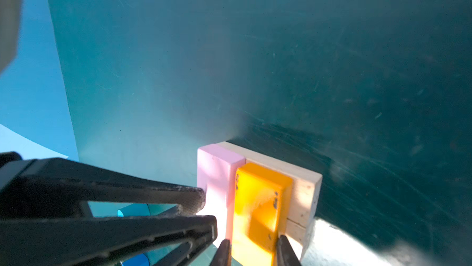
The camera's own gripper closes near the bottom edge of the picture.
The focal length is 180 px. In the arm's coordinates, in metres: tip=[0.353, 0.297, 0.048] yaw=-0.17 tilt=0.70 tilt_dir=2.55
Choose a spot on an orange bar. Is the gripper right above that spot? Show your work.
Orange bar: pixel (257, 209)
Going straight down, the gripper lands at: (251, 243)
Gap right in the picture ≈ 0.004 m
Gap up in the picture ≈ 0.020 m
Picture right, in the arm's axes = (cos(yaw), sin(yaw)) = (cos(-0.17), sin(-0.17)) = (0.986, -0.169)
Picture up, in the arm's axes = (-sin(yaw), cos(yaw)) = (0.169, 0.986)
Move = gap right × picture right + gap up × picture up = 0.004 × (0.986, -0.169) + 0.020 × (0.169, 0.986) = (0.007, 0.019) m
New position = tip + move = (0.353, 0.297) + (0.007, 0.019) = (0.360, 0.316) m
Length of the move = √(0.007² + 0.019²) = 0.02025 m
Lined up (within 0.02 m)? 0.02025 ≥ 0.02, so no
